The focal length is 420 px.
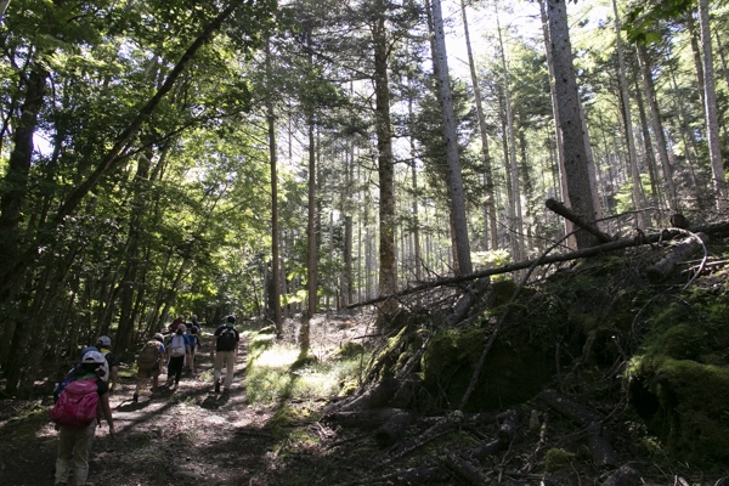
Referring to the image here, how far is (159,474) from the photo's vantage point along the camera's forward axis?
18.6ft

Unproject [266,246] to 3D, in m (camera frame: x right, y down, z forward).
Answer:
(-5.88, 0.18, 25.11)

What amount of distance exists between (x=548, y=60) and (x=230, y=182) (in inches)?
575

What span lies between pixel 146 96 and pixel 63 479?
7.55m

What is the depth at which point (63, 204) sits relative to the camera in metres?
8.69

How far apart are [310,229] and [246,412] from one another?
10.0m

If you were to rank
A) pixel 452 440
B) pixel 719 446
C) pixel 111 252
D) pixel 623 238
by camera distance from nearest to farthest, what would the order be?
pixel 719 446 → pixel 452 440 → pixel 623 238 → pixel 111 252

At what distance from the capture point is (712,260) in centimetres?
486

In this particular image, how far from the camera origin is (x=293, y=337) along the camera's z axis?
17781mm

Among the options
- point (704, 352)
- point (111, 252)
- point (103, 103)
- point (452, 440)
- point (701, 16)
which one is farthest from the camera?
point (701, 16)

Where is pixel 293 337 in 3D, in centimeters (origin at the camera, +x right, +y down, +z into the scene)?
(-303, 401, 1778)

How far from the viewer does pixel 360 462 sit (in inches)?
205

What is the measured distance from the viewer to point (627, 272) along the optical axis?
5484mm

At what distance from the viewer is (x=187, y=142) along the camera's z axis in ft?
52.0

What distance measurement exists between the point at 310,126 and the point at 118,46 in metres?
6.57

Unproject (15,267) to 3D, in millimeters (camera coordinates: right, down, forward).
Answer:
(-6884, 491, 8227)

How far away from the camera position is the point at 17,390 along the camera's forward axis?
9.38m

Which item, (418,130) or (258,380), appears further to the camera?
(418,130)

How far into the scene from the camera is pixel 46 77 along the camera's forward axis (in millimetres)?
8859

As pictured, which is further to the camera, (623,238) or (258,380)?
(258,380)

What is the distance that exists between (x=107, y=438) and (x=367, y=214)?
1295 cm

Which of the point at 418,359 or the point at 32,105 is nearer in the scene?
the point at 418,359

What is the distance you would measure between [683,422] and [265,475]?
4679 millimetres
